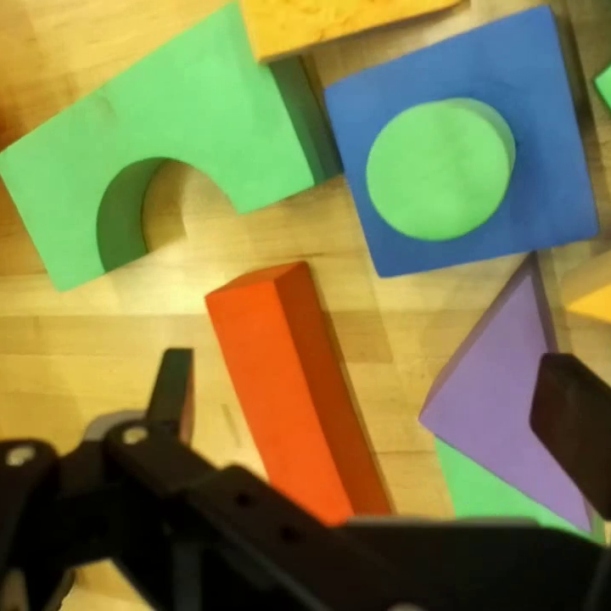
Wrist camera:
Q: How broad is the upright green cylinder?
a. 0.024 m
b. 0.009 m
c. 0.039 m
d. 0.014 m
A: c
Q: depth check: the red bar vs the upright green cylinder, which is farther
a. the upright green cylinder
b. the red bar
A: b
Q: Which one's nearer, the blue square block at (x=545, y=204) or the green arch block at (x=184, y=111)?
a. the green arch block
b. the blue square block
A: b
